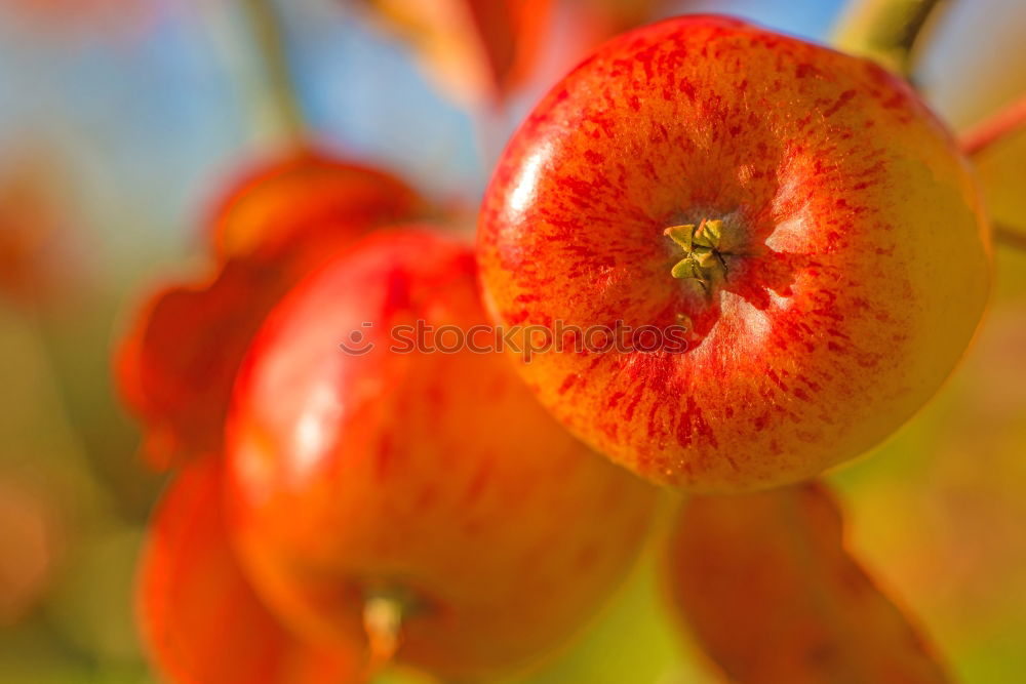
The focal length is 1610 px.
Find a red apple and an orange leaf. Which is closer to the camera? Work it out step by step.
Red apple: pixel (734, 250), depth ≈ 14.2 cm
Orange leaf: pixel (242, 294), depth ≈ 21.5 cm
Compare the depths: 14.2 < 21.5
Closer to the camera: red apple
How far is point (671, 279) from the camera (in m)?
0.14
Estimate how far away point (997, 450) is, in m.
0.28
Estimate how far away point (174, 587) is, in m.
0.22
